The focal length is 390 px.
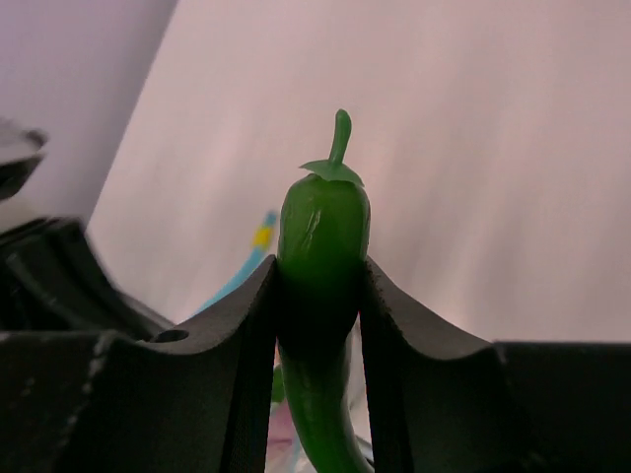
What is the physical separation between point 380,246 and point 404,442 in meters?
0.362

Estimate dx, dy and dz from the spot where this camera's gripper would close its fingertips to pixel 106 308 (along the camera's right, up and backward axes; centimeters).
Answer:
(-13.4, -2.8, -9.4)

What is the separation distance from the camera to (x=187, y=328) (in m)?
0.090

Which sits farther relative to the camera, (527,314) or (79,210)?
(79,210)

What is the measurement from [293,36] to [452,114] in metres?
0.283

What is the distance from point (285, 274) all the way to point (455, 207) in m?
0.309

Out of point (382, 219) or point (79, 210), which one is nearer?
point (382, 219)

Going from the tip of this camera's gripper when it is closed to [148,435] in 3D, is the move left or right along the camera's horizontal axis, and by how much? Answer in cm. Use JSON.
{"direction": "left", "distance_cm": 2.0}

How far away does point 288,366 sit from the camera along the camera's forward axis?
148 millimetres

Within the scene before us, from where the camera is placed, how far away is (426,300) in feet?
1.293

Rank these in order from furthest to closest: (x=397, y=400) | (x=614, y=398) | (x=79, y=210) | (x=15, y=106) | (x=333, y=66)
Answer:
1. (x=79, y=210)
2. (x=15, y=106)
3. (x=333, y=66)
4. (x=397, y=400)
5. (x=614, y=398)

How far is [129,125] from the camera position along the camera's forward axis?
2.330 ft

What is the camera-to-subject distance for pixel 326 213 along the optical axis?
128 millimetres

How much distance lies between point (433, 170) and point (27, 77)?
67.4 cm

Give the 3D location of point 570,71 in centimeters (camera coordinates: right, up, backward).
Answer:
(25.0, 16.7, -38.0)

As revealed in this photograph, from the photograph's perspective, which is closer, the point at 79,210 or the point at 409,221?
the point at 409,221

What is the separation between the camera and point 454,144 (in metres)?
0.417

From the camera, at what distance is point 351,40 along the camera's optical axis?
514 millimetres

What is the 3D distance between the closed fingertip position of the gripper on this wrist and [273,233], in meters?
0.355

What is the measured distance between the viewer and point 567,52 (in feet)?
1.265

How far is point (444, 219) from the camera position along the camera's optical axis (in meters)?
0.403

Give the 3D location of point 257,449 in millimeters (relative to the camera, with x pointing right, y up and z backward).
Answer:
(-16, -55, -100)

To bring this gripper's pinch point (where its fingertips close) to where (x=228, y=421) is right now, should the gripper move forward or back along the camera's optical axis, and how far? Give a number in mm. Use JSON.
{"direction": "back", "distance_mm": 79}

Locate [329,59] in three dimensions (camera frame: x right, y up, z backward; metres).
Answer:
(0.013, 0.244, -0.522)

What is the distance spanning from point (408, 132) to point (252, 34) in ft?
1.097

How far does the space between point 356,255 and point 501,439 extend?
99 mm

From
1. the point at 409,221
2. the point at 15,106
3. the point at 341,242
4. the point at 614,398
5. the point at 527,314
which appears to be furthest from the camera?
the point at 15,106
